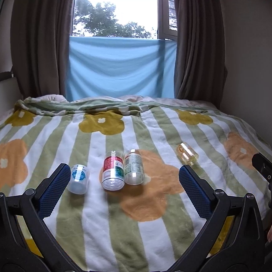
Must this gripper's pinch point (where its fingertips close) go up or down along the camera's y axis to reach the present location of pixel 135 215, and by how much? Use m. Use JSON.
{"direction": "down", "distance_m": 0.181}

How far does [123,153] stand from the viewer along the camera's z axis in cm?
50.0

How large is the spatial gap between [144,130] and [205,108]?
0.700 m

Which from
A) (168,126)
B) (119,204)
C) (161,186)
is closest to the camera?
(119,204)

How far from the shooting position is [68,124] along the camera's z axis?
0.607 meters

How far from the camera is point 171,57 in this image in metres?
1.088

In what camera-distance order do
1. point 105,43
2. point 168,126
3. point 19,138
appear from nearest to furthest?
1. point 19,138
2. point 168,126
3. point 105,43

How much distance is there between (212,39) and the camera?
2.775 ft

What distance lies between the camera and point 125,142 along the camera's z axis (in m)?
0.558

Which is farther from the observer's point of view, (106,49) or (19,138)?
(106,49)

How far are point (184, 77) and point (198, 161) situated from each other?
2.860 ft

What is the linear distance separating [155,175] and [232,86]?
1.221 metres

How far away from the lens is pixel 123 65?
3.463 feet

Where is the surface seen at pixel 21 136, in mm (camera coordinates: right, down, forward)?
(-527, 13, 419)

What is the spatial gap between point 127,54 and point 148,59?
0.676ft

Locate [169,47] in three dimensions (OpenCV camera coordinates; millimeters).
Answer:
(355, -864, 1036)

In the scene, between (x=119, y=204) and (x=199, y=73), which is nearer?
(x=119, y=204)

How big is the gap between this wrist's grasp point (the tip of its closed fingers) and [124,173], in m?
0.251

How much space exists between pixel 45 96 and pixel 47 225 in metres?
0.848

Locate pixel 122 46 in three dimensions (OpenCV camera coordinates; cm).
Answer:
(-11.0, -80.5, 96.4)

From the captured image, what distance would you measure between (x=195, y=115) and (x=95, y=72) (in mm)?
921

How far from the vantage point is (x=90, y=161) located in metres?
0.443

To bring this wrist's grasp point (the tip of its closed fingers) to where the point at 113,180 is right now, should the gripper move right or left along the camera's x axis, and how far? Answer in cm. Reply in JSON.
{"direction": "left", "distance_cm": 4.7}

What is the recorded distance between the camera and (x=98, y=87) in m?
1.114

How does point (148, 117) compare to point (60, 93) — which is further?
point (60, 93)

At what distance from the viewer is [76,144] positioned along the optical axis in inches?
19.82

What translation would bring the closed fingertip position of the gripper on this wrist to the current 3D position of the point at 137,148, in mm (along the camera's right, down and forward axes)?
(17, 26, 397)
